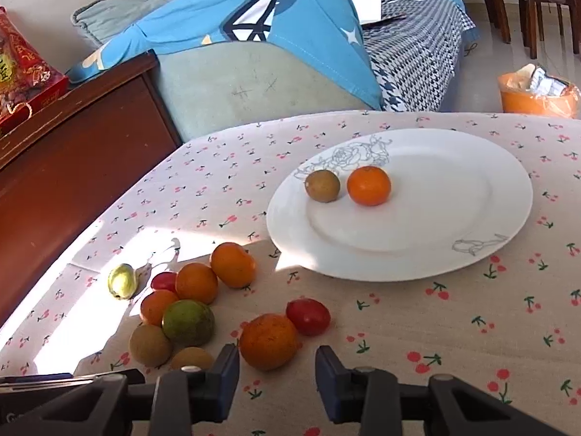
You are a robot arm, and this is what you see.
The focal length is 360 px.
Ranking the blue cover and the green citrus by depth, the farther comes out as the blue cover.
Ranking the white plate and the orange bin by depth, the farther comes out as the orange bin.
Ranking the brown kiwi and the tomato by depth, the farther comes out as the brown kiwi.
